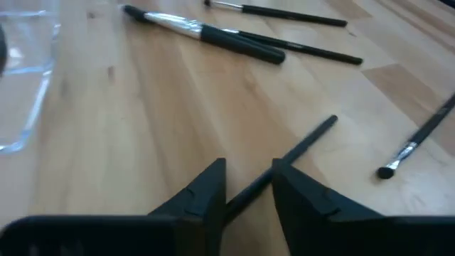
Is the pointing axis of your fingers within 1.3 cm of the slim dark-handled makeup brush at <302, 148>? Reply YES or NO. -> NO
